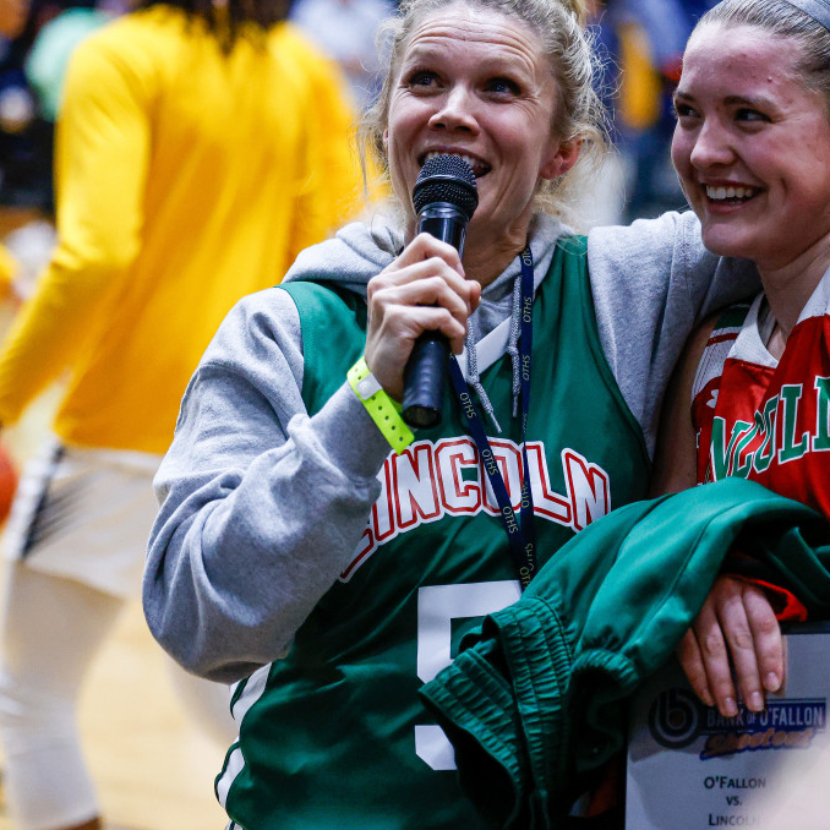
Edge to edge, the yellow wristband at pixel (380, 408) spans 0.02m.
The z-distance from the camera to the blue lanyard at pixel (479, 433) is 1.84m.
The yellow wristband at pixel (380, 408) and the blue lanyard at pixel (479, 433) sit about 0.18m from each other.
